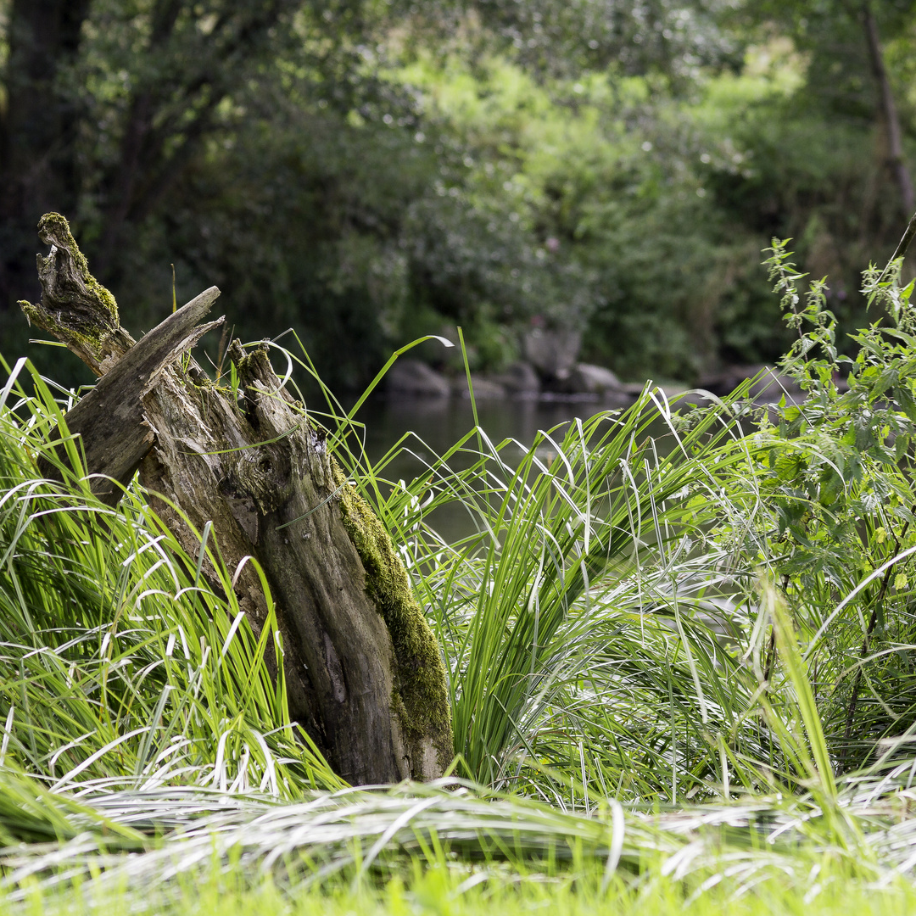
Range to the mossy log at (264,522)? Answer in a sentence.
I'd say 2.16 meters.
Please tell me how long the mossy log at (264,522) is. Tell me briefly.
Estimated 0.95 meters.
